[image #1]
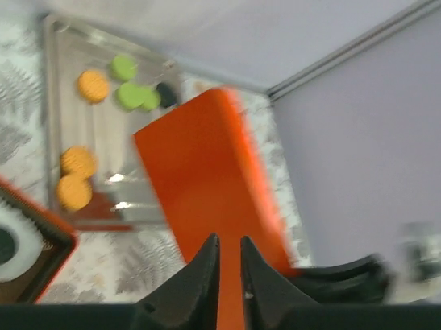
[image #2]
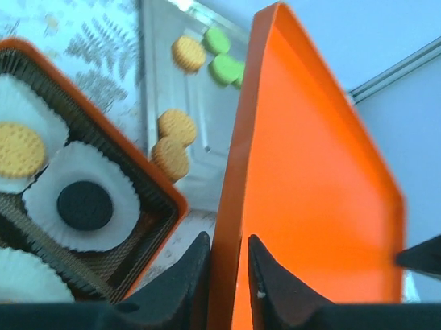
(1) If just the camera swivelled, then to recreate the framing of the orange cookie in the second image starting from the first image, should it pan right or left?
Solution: Left
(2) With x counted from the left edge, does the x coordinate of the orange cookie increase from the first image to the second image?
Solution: Yes
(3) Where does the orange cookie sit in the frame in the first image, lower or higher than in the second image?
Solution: Lower
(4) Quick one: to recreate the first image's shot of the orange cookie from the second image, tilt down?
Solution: No
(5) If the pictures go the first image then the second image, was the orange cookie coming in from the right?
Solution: No
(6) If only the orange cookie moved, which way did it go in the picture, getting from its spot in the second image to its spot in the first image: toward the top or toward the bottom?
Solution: Toward the bottom
